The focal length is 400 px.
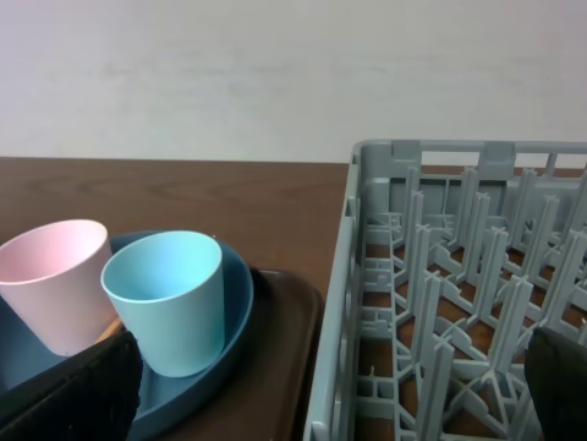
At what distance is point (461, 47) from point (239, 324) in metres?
0.438

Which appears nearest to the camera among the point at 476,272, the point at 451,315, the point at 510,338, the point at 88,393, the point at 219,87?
the point at 88,393

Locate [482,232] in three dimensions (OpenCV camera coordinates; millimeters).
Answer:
(166, 10, 336)

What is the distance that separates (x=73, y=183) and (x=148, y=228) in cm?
21.0

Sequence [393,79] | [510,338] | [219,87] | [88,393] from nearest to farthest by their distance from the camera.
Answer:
1. [88,393]
2. [510,338]
3. [393,79]
4. [219,87]

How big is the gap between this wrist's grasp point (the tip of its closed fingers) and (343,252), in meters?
0.149

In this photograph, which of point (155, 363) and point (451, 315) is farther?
point (451, 315)

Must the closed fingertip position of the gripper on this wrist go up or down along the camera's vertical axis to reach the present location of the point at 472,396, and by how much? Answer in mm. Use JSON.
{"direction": "down", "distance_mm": 75}

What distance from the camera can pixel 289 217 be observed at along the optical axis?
0.481 m

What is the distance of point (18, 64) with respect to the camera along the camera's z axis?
0.636 m

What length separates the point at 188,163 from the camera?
2.123ft

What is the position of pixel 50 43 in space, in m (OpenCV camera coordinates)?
(-0.356, -0.260, 0.607)

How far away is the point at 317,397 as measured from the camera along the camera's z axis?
159mm

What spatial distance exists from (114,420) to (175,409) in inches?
6.35

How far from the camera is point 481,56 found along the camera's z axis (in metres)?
0.492

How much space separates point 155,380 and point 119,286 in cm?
7.4

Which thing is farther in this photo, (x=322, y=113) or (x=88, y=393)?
(x=322, y=113)

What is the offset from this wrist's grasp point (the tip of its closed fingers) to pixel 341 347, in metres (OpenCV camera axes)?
(0.017, 0.029, 0.104)

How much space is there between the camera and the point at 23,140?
708 millimetres

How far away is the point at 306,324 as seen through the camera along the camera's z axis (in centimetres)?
32.6

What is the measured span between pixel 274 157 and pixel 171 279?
1.182ft

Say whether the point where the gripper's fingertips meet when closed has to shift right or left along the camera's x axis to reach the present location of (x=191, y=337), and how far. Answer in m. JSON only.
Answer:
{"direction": "left", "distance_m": 0.074}

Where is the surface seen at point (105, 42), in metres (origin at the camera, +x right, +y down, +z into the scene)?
(-0.269, -0.256, 0.588)

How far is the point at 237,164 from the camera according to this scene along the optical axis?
24.84 inches

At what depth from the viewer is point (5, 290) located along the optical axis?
0.266 meters

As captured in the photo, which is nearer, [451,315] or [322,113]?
[451,315]

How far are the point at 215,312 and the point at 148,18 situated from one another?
0.468 m
